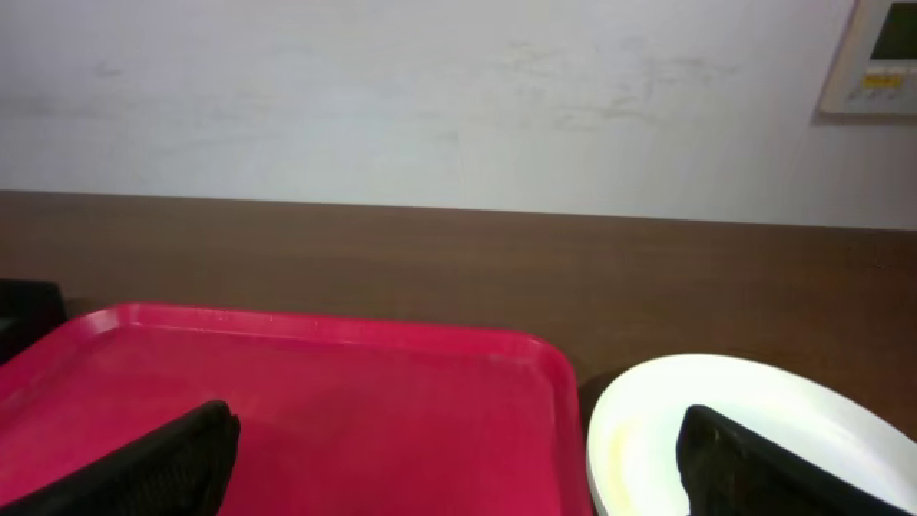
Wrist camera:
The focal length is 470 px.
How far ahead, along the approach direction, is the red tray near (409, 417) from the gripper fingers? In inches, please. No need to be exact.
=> ~7 inches.
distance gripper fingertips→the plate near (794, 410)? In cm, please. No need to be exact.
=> ~30 centimetres.
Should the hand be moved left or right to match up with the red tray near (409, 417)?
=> Left.
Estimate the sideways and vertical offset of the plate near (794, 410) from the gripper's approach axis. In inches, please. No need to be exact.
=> Move 9 inches right and 6 inches down.
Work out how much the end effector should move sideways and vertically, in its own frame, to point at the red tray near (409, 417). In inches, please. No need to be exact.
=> 1 inch left; 6 inches down.
